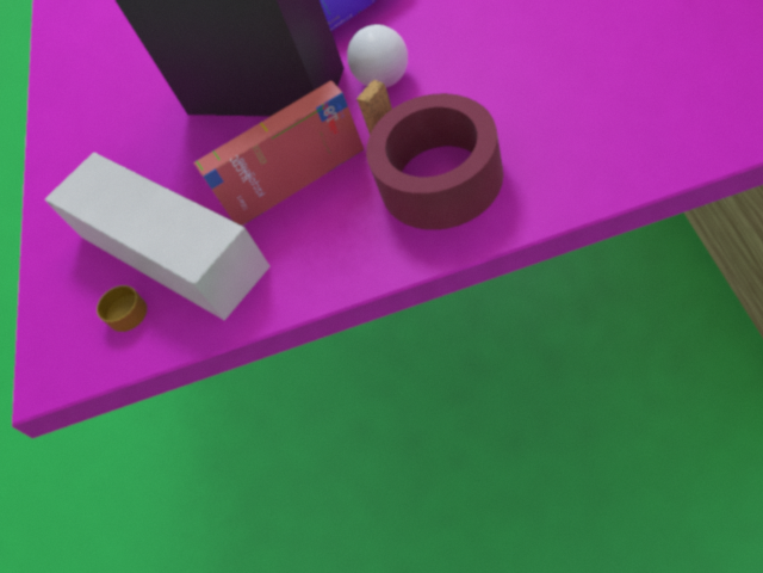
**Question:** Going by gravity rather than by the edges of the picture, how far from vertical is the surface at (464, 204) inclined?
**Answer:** 0°.

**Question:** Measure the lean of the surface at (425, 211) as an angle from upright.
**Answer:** 0°.

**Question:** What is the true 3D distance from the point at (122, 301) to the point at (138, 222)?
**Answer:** 0.073 meters.

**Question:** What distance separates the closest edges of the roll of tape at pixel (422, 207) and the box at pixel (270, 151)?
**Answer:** 0.030 meters.

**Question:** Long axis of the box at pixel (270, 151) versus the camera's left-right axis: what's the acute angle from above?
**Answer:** 32°.

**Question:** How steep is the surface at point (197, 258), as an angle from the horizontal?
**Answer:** 0°.

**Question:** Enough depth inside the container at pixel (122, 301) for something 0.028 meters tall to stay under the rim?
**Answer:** No.

